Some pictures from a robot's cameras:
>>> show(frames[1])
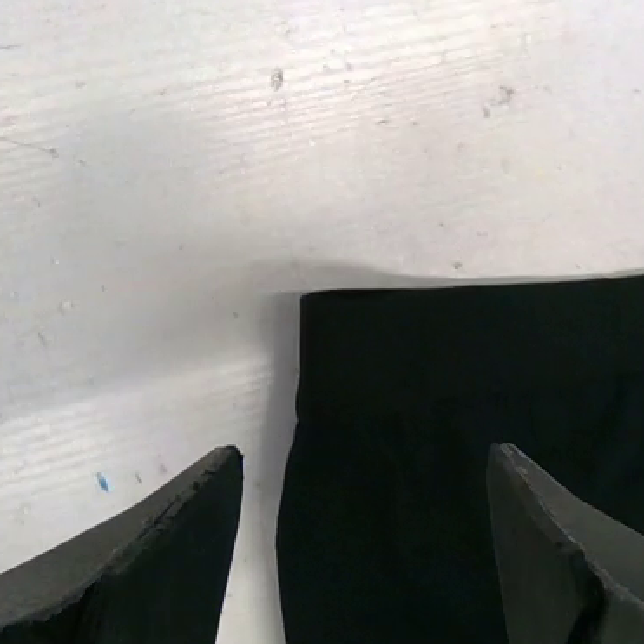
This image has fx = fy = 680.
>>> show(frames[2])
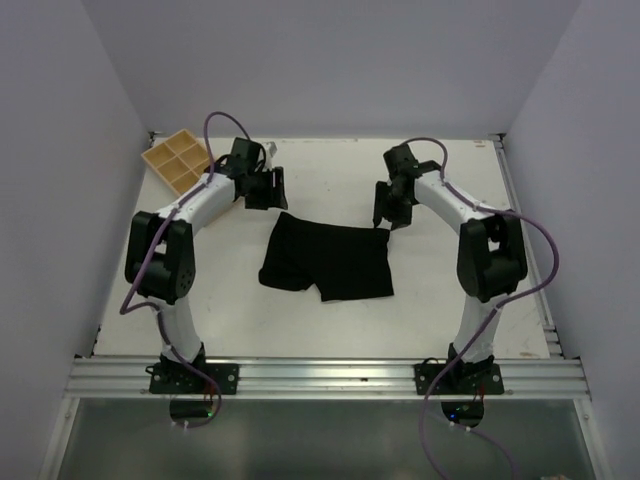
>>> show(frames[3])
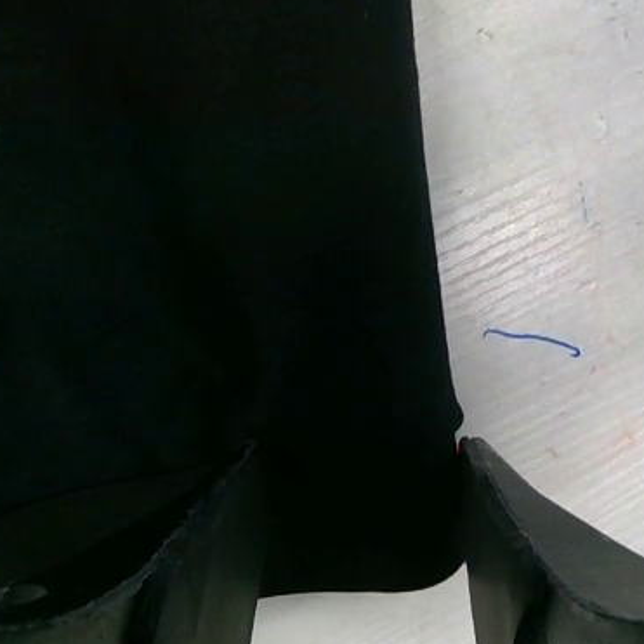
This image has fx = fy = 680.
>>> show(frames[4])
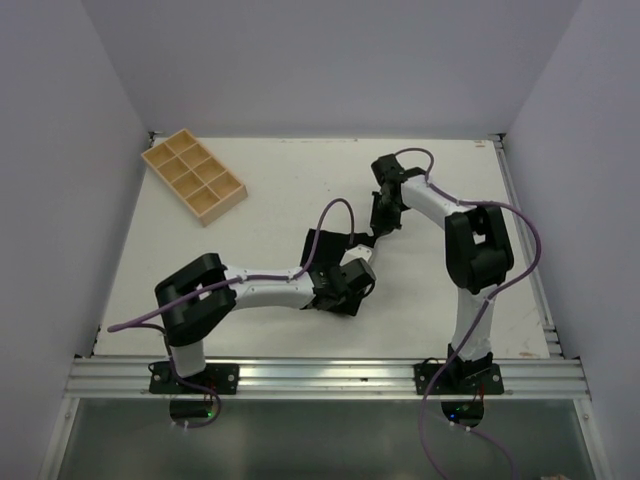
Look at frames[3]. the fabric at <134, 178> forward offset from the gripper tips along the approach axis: 31 millimeters.
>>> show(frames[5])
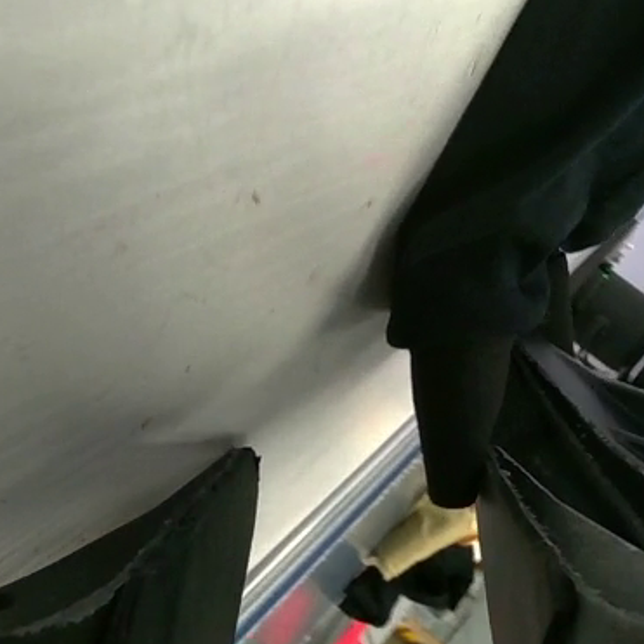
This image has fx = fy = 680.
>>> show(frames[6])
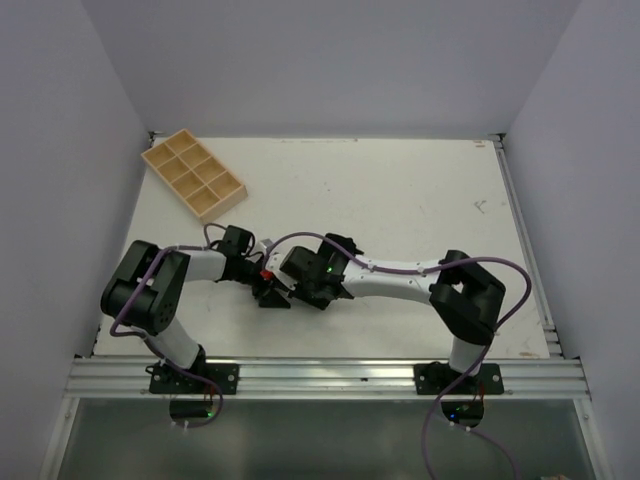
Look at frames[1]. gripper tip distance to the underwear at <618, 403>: 146 millimeters.
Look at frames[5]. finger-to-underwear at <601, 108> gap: 84 millimeters.
